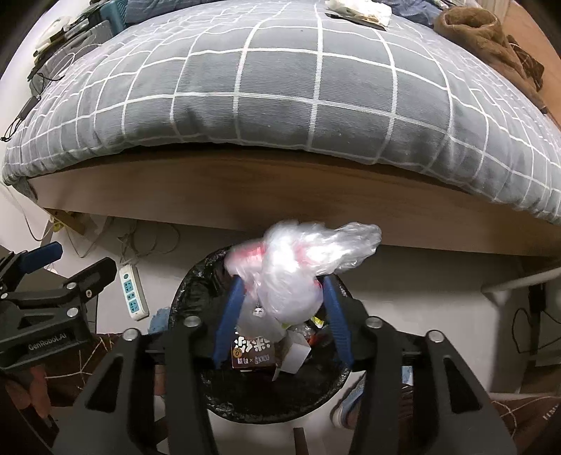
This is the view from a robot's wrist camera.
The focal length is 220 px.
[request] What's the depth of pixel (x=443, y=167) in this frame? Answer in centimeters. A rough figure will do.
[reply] 13 centimeters
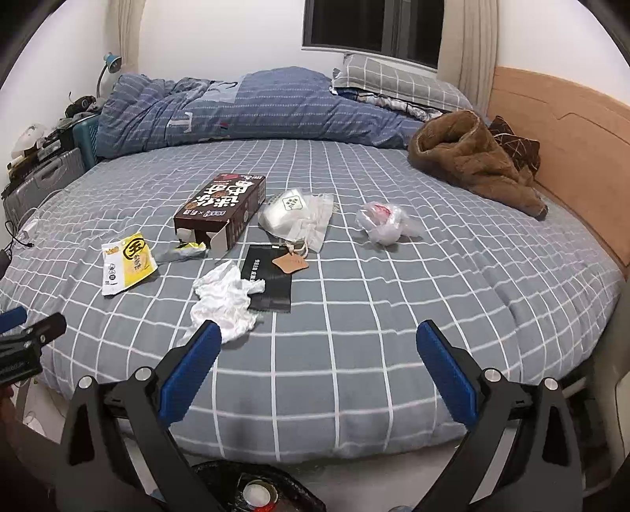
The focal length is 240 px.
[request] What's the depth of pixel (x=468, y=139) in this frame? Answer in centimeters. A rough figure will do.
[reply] 53 centimeters
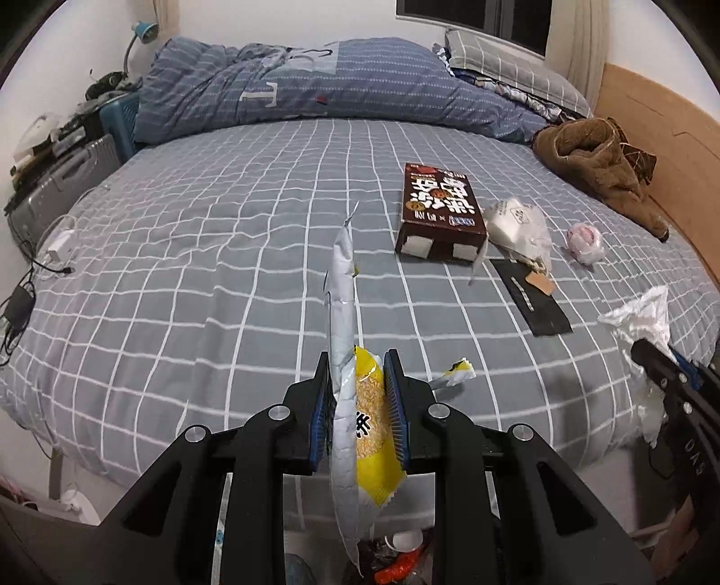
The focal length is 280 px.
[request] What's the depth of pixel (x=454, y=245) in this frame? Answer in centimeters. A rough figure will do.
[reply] 27 centimeters
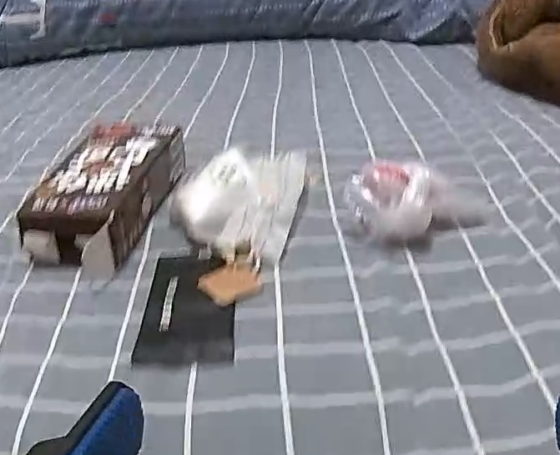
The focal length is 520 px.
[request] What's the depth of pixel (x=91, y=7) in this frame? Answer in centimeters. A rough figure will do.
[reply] 90 centimeters
